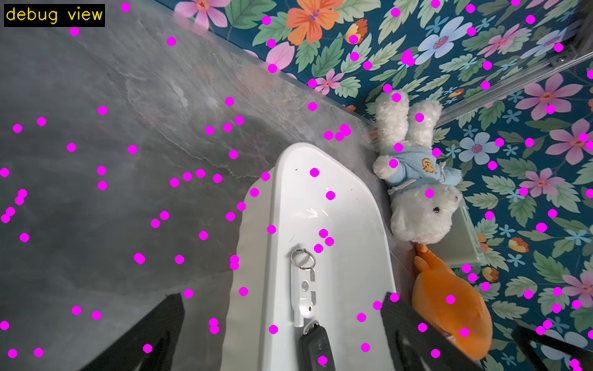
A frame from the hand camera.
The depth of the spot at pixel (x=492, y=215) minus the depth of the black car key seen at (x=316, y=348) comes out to 42.8 centimetres.
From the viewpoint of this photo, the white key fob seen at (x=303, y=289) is 20.9 centimetres away.
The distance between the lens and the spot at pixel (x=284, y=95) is 30.1 centimetres.
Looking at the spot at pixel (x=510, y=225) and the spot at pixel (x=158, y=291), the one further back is the spot at pixel (x=510, y=225).
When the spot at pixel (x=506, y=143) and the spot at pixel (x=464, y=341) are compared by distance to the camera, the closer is the spot at pixel (x=464, y=341).
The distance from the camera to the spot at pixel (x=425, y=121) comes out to 47.4 centimetres.
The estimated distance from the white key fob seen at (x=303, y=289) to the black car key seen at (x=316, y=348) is 4.6 centimetres.
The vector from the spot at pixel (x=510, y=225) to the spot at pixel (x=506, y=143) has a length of 22.1 centimetres.
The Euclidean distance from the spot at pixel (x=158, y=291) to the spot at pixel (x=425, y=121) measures 56.4 centimetres.
